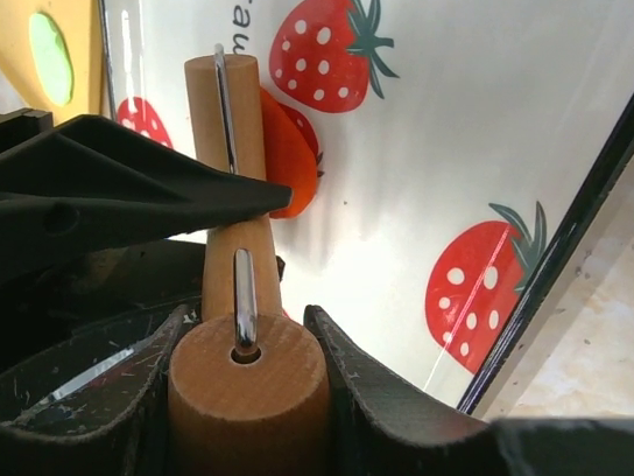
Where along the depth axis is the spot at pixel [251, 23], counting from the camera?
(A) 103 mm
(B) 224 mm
B
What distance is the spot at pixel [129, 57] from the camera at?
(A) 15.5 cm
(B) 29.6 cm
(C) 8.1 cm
B
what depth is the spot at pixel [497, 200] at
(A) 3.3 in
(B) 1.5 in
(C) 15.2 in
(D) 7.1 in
D
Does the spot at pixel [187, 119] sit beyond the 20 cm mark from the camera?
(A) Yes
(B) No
A
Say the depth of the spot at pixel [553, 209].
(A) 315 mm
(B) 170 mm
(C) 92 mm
B
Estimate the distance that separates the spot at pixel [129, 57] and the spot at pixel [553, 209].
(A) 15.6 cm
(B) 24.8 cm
B
